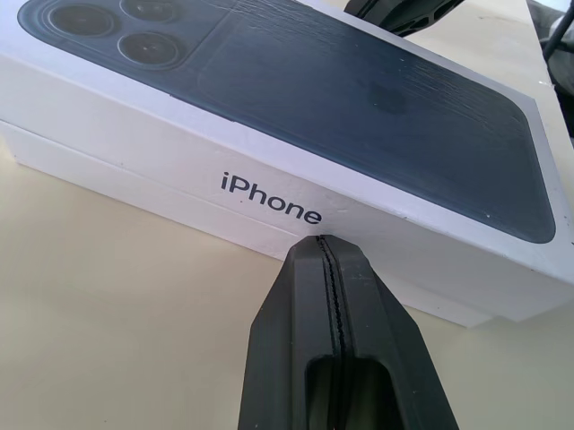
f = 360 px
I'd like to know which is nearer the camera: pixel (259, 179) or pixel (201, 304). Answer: pixel (259, 179)
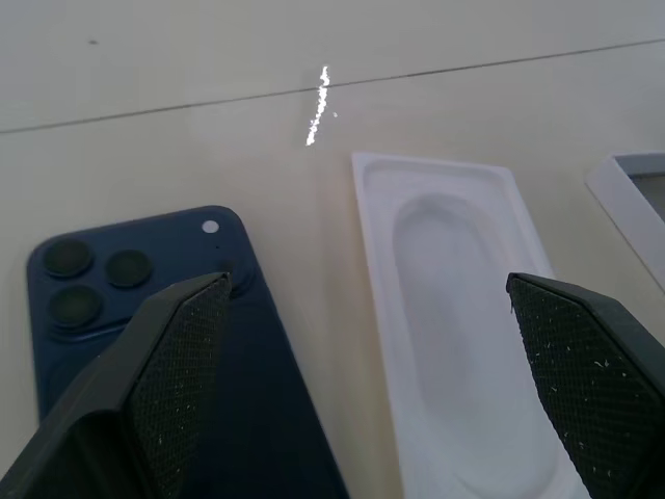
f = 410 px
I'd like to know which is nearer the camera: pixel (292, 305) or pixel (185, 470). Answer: pixel (185, 470)
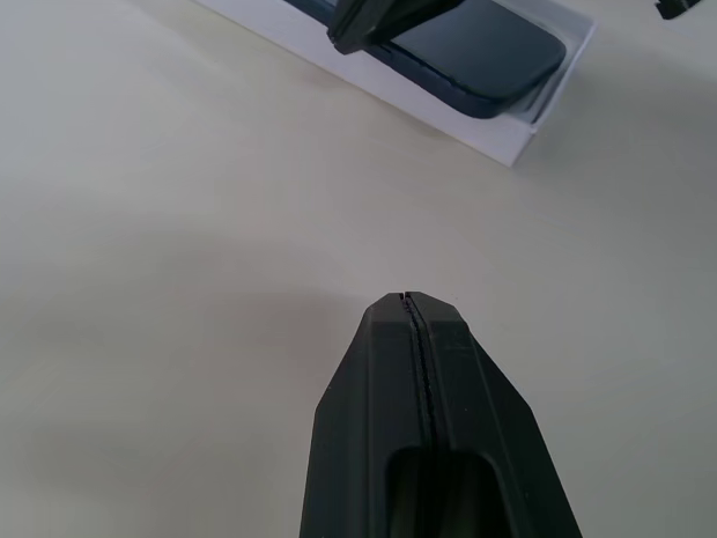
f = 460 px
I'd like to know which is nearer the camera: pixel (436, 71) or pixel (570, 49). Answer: pixel (436, 71)
